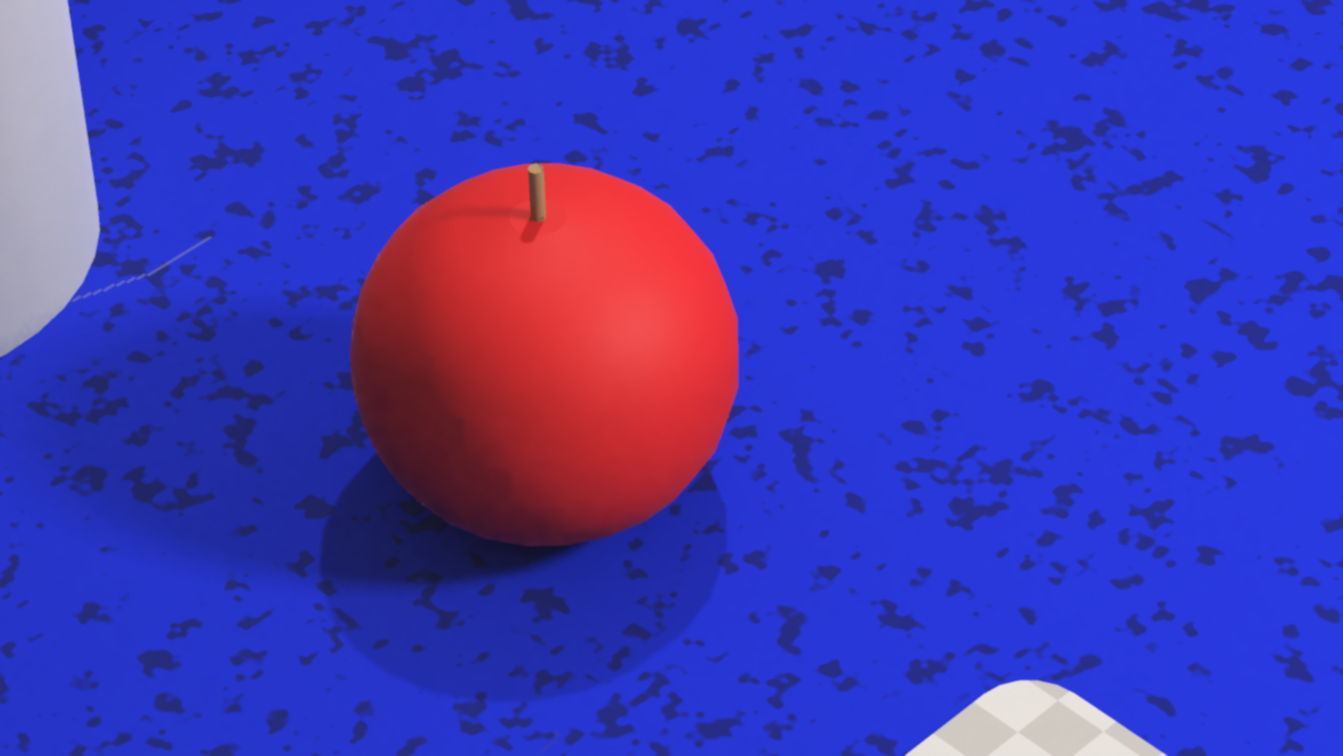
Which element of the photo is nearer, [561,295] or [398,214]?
[561,295]

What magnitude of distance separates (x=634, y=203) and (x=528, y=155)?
0.338 feet

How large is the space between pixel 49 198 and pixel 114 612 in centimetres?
8.5

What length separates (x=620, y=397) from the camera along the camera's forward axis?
0.64 m

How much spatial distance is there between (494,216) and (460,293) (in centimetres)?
1.6

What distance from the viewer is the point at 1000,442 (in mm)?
693

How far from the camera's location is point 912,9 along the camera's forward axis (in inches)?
30.99

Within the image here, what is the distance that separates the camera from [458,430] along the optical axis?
0.64 metres

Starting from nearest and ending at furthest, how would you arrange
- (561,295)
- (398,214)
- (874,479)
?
(561,295), (874,479), (398,214)

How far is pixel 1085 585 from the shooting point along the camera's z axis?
0.67 metres

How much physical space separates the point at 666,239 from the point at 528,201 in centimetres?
2.3

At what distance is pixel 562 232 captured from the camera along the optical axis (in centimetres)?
64.4

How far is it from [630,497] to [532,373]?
3.0 centimetres

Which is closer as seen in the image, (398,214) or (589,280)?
(589,280)

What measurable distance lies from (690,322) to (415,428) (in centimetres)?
4.8

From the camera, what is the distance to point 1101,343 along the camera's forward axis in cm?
71.2

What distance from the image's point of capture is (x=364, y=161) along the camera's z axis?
0.75m

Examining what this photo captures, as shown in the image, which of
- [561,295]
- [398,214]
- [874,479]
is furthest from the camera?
[398,214]

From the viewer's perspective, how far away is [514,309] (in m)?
0.64

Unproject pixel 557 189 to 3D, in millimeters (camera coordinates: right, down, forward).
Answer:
(-19, -31, 653)

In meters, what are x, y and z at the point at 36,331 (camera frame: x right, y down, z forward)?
(-0.115, -0.008, 0.719)

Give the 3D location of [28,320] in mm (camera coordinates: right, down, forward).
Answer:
(-116, -10, 716)

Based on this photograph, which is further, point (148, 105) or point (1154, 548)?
point (148, 105)
